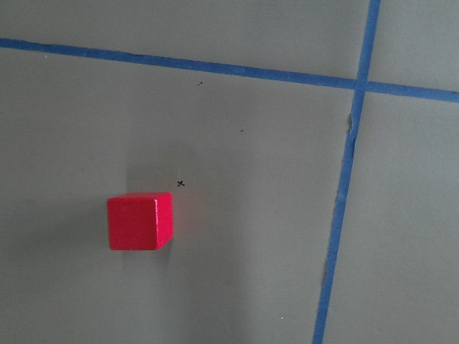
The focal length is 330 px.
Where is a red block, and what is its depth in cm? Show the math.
Pixel: (139, 215)
Edges: (108, 222), (172, 220)
Size in the image = √((172 - 108)² + (222 - 220)²) = 64 px
Physical size ≈ 6.3 cm
Distance from the camera = focal length · physical size / size in the image = 330 · 6.3 / 64 = 32.5 cm
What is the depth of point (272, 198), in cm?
34.4
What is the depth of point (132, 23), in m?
0.348
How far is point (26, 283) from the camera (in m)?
0.377
